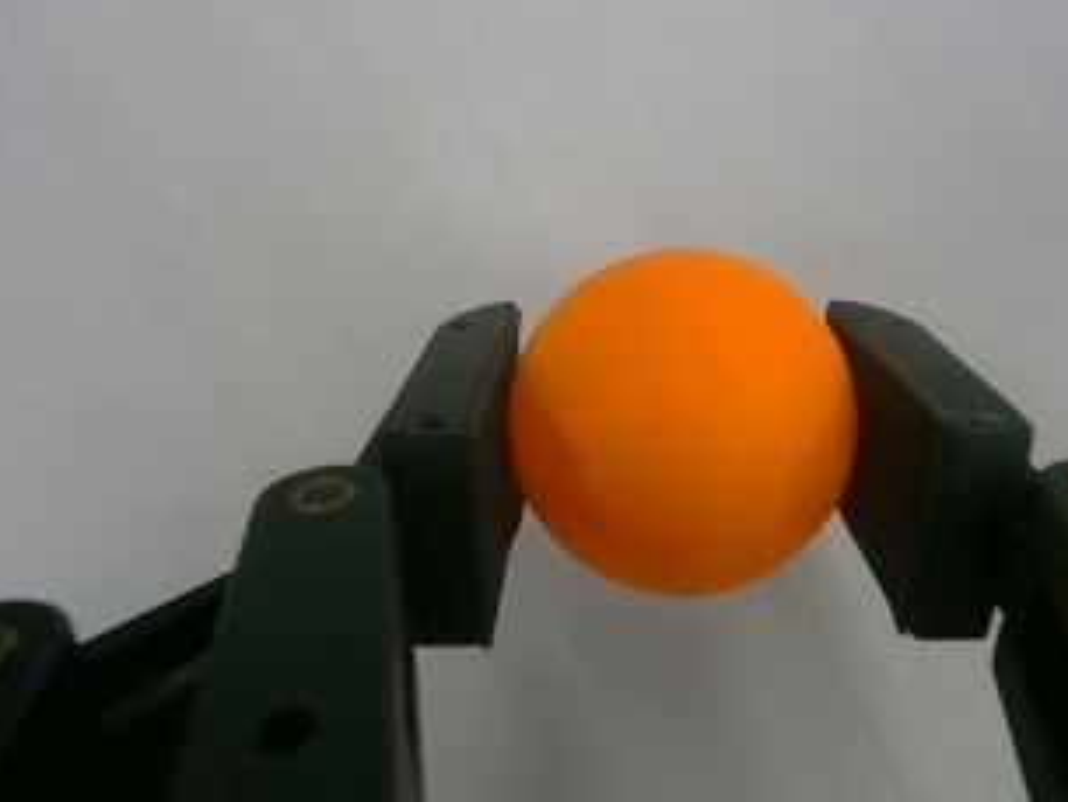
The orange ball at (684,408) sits 85 millimeters from the camera.
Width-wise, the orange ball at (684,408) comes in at 42 millimeters.
